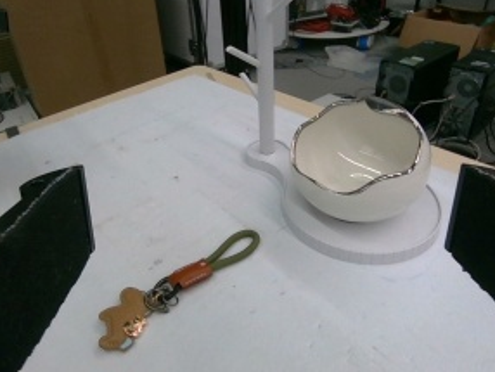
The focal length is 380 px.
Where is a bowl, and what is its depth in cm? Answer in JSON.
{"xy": [359, 151], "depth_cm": 42.0}
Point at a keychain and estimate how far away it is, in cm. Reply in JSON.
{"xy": [125, 315], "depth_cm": 32.0}
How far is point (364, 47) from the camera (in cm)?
279.0
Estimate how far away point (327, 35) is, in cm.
280.7
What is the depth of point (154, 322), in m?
0.32
